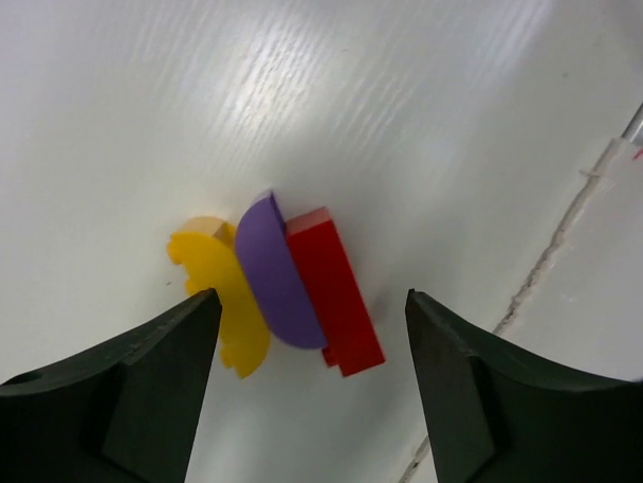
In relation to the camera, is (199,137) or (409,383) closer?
(199,137)

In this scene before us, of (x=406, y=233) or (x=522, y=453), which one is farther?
(x=406, y=233)

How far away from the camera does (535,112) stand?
0.176m

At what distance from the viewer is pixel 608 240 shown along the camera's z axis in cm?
18.7

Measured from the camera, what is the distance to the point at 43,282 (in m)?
0.180

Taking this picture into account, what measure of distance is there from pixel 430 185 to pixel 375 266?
0.043 metres

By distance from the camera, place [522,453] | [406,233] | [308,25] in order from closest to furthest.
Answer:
[522,453] < [308,25] < [406,233]

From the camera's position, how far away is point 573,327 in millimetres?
196

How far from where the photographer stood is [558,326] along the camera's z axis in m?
0.196

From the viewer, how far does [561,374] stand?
0.234 ft

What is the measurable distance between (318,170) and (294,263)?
0.045m

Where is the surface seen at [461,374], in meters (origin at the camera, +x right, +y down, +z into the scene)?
(0.030, 0.029, 0.088)

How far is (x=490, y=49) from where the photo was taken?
169 millimetres

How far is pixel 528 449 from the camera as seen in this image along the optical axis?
6.0cm

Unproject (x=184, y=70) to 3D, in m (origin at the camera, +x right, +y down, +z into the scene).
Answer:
(-0.054, -0.067, 0.164)

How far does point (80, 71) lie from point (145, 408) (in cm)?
13.5

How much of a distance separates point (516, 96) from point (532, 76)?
0.033 ft

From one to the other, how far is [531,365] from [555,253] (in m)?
0.131

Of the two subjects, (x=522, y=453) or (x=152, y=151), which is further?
(x=152, y=151)

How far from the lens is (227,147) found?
0.562 ft

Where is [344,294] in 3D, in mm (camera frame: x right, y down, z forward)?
(9, 20, 157)

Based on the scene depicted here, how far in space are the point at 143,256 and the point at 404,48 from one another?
14.0 centimetres

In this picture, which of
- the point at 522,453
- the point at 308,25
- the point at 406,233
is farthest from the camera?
the point at 406,233
